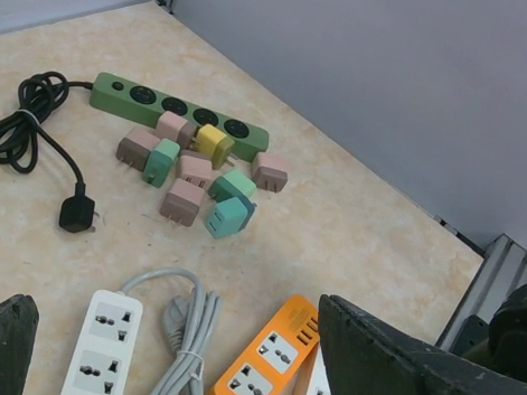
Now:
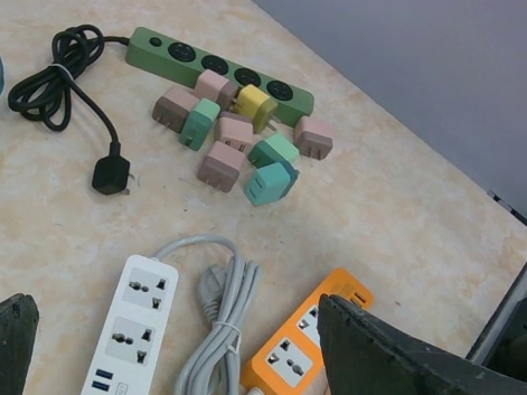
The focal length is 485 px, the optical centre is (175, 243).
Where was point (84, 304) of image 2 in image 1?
[53, 339]
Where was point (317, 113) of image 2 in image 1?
[272, 148]
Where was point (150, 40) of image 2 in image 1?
[112, 85]
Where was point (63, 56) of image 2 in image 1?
[29, 101]
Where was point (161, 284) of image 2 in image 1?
[127, 317]
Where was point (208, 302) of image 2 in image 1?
[172, 332]
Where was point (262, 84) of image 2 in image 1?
[219, 123]
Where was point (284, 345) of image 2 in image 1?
[245, 370]
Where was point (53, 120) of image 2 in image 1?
[20, 163]
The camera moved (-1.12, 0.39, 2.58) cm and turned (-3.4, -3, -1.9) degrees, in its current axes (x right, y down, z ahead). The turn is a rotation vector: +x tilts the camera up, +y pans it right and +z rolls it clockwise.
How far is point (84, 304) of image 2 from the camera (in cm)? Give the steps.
Same point in image 1: (53, 339)
Lens distortion: small
With the camera's turn undone = (53, 339) rotated by (3.4, 3, 1.9) degrees = (78, 305)
Disparity in x = 78 − 84 = -6 px, too small to triangulate
Depth ≈ 42.2 cm
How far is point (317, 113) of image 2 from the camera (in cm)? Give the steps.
Same point in image 1: (272, 148)
Lens distortion: small
With the camera's turn undone = (272, 148) rotated by (3.4, 3, 1.9) degrees = (304, 120)
Disparity in x = 304 − 317 = -13 px
Pixels from centre = 304 − 175 = 129 px
Depth = (focal length × move right − pixels from centre × move ahead) ÷ disparity = (485 × (-1.12) − 129 × 2.58) ÷ (-13) = (-543.2 − 332.82) ÷ (-13) = -876.02 ÷ (-13) = 67.4 cm
